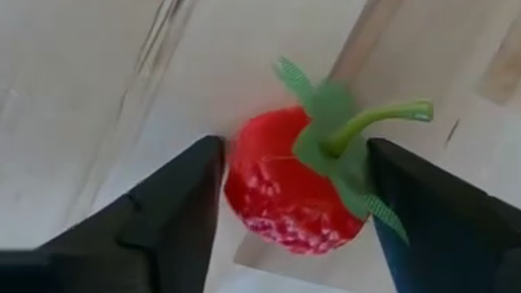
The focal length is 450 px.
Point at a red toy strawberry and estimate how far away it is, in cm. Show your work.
Pixel: (300, 196)
Opposite edges: (300, 253), (348, 93)
Span in pixels = sqrt((348 - 300)**2 + (253 - 93)**2) = 167 px
Physical span ~ 3.4 cm
Distance from the camera = focal length * physical span / span in pixels = 450 * 3.4 / 167 = 9.2 cm
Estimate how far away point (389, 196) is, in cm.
9.2
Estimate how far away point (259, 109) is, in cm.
9.5
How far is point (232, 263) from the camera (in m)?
0.103
